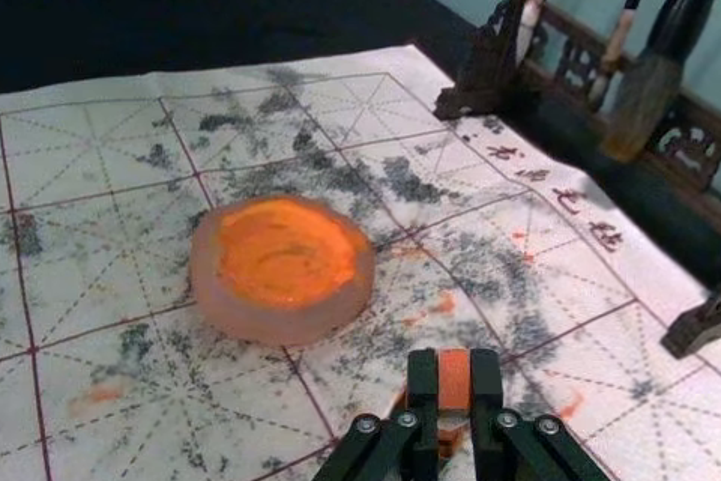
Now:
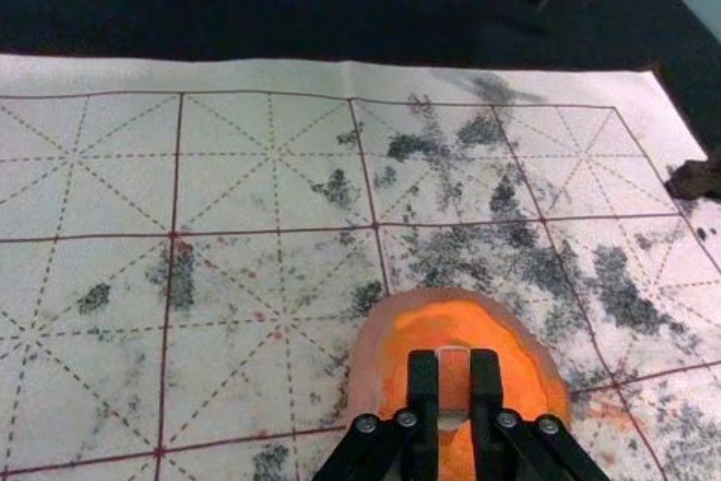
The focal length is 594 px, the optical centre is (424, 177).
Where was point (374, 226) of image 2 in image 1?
[196, 175]
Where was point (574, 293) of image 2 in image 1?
[370, 189]
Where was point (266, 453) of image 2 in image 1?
[130, 330]
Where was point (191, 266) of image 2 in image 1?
[35, 228]
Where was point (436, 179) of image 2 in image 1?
[244, 139]
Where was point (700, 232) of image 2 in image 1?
[465, 137]
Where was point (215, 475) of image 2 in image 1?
[87, 351]
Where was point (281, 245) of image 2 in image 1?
[116, 201]
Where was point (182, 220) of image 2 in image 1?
[19, 200]
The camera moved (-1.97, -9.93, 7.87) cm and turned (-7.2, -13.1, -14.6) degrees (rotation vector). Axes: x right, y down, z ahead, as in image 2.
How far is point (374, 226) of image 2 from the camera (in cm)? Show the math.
Same point in image 1: (196, 175)
Lens distortion: small
Without the rotation = (196, 175) rotated by (7.2, 13.1, 14.6) degrees = (355, 64)
Parallax in y = 64 - 226 = -162 px
Pixels from centre = 64 - 177 = -113 px
Depth = (focal length · move down - pixels from centre · move ahead) / parallax = (594 · (-9.93) - (-113) · 7.87) / (-162) = (-5898.42 - (-889.31)) / (-162) = -5009.11 / (-162) = 30.9 cm
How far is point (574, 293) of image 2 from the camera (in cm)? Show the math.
Same point in image 1: (370, 189)
Lens distortion: small
Without the rotation = (370, 189) rotated by (7.2, 13.1, 14.6) degrees = (514, 118)
Parallax in y = 118 - 293 = -175 px
Pixels from centre = 118 - 177 = -59 px
Depth = (focal length · move down - pixels from centre · move ahead) / parallax = (594 · (-9.93) - (-59) · 7.87) / (-175) = (-5898.42 - (-464.33)) / (-175) = -5434.09 / (-175) = 31.1 cm
